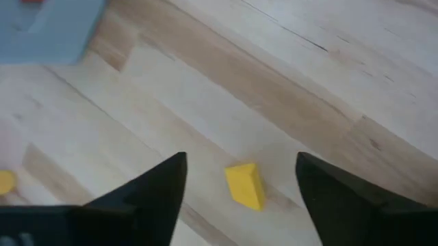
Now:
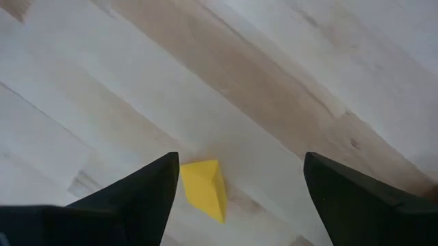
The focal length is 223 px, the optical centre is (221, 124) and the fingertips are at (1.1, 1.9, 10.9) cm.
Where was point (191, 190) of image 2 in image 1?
[236, 189]
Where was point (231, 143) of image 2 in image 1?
[265, 149]
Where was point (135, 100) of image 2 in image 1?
[191, 119]
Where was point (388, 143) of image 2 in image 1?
[407, 141]
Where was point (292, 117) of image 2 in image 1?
[315, 125]
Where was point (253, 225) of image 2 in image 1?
[289, 220]
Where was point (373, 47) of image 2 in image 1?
[378, 62]
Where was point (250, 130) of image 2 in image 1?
[280, 138]
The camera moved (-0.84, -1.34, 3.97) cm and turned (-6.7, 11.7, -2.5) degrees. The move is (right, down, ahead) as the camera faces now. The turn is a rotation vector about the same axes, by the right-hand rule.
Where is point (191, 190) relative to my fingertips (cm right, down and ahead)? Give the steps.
Same point in image 1: (236, 189)
Lens distortion: small
Corrected for the turn = (236, 189) rotated by (6.7, -11.7, 2.5) degrees = (188, 161)
Parallax in y = 161 - 190 = -29 px
Pixels from centre = 161 - 124 = 37 px
Depth = (focal length * move down - pixels from centre * move ahead) / parallax = (223 * (-1.34) - 37 * 3.97) / (-29) = (-298.82 - 146.89) / (-29) = -445.71 / (-29) = 15.4 cm
Right of the camera = (x - centre x) * depth / focal length = (191 - 221) * 15.4 / 223 = -2.1 cm
Down from the camera = (y - centre y) * depth / focal length = (190 - 124) * 15.4 / 223 = 4.6 cm
From the fingertips = (right, down, depth) - fingertips = (-2.1, 4.6, 15.4) - (1.1, 1.9, 10.9) = (-3.2, 2.7, 4.5) cm
Would the fingertips close on that exact spot? no
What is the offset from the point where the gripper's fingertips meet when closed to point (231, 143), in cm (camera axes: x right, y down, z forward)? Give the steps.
Same point in image 1: (265, 149)
Lens distortion: small
Corrected for the turn = (265, 149) rotated by (6.7, -11.7, 2.5) degrees = (218, 123)
Parallax in y = 123 - 143 = -20 px
Pixels from centre = 123 - 124 = -1 px
Depth = (focal length * move down - pixels from centre * move ahead) / parallax = (223 * (-1.34) - (-1) * 3.97) / (-20) = (-298.82 - (-3.97)) / (-20) = -294.85 / (-20) = 14.7 cm
Right of the camera = (x - centre x) * depth / focal length = (231 - 221) * 14.7 / 223 = 0.7 cm
Down from the camera = (y - centre y) * depth / focal length = (143 - 124) * 14.7 / 223 = 1.3 cm
From the fingertips = (right, down, depth) - fingertips = (0.7, 1.3, 14.7) - (1.1, 1.9, 10.9) = (-0.4, -0.6, 3.8) cm
Would the fingertips close on that exact spot? no
